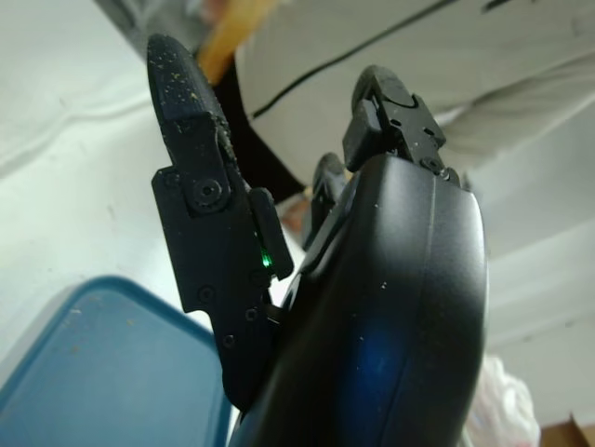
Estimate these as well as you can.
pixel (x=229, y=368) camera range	7.0 cm.
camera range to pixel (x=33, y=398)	15.5 cm.
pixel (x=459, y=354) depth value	6.0 cm.
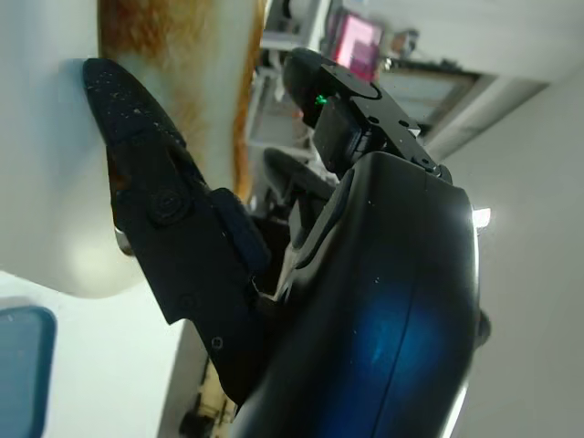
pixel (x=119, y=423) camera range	41.3 cm.
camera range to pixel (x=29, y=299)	23.7 cm.
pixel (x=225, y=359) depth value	6.6 cm.
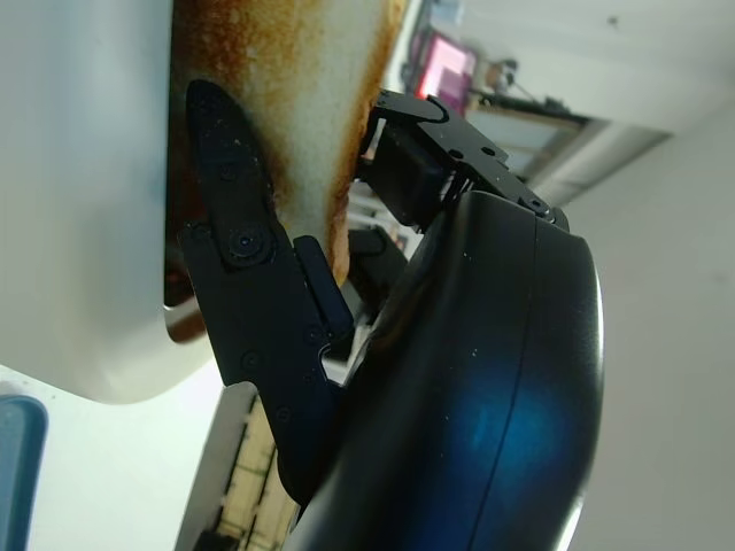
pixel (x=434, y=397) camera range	5.6 cm.
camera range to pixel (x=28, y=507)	23.2 cm.
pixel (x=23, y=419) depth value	22.2 cm.
